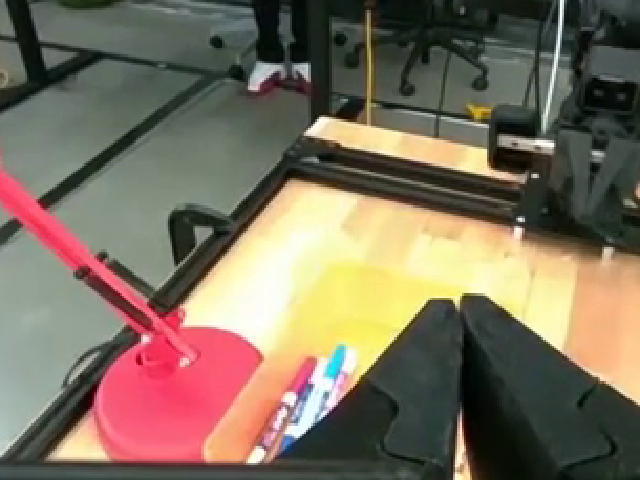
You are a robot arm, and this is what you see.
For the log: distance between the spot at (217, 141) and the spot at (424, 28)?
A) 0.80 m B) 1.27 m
B) 1.27 m
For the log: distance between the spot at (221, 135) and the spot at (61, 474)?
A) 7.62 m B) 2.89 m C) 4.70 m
B) 2.89 m
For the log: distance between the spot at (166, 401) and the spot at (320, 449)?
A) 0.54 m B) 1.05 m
A) 0.54 m
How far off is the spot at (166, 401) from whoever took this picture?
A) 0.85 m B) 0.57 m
B) 0.57 m
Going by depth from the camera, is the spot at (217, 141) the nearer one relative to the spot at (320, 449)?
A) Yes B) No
B) No
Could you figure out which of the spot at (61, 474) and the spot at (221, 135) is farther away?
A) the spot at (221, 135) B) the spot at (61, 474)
A) the spot at (221, 135)
